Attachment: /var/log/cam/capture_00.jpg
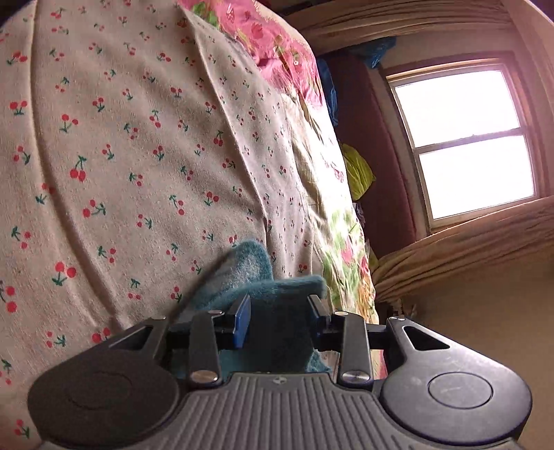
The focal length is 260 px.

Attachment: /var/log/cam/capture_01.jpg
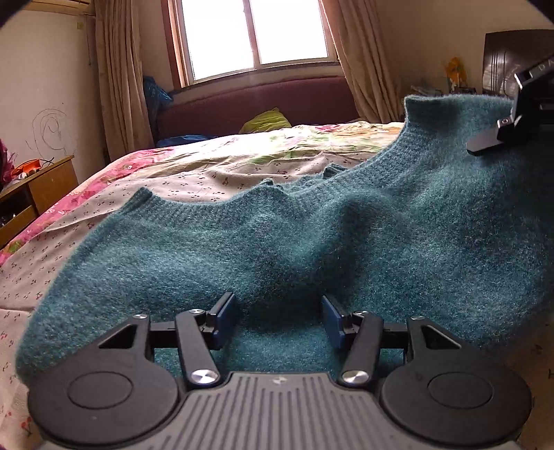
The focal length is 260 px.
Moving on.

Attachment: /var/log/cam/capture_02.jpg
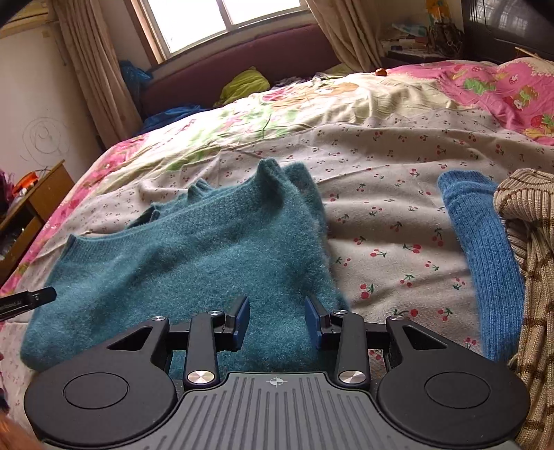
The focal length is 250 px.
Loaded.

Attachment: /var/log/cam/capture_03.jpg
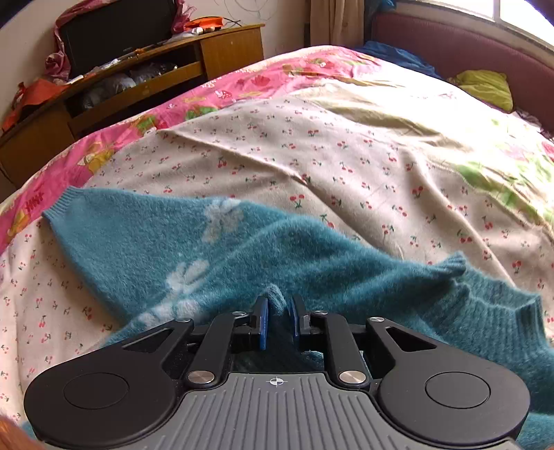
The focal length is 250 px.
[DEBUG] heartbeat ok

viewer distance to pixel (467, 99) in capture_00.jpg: 1587 millimeters
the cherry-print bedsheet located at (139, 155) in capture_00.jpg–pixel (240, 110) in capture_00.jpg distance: 161 millimeters
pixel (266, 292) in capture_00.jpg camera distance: 156 millimeters
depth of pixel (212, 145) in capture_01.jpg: 918 millimeters
